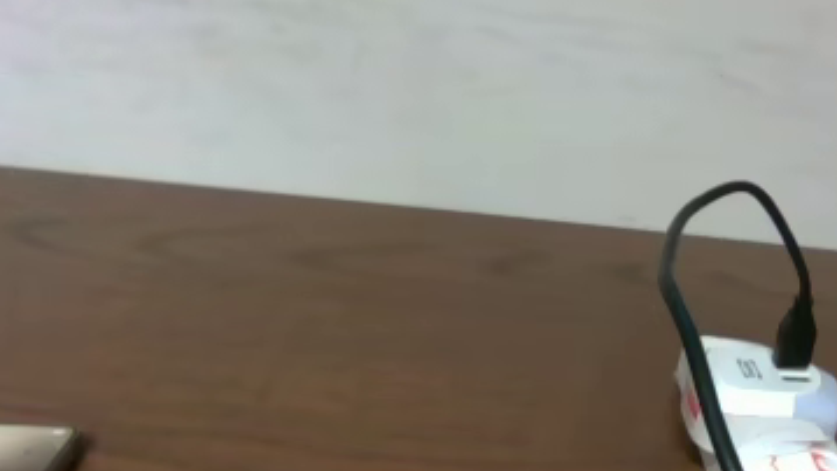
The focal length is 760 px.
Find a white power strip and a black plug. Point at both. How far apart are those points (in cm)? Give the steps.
White power strip: at (782, 404), depth ≈ 32.5 cm
Black plug: at (798, 325), depth ≈ 34.2 cm
Offset across the image ≈ 3.7 cm
Depth offset = 34.2 - 32.5 = 1.7 cm
Straight-line distance = sqrt(offset across the image^2 + depth offset^2) = sqrt(3.7^2 + 1.7^2) = 4.1 cm
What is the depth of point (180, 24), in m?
0.52
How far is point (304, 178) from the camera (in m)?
0.59
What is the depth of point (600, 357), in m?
0.43
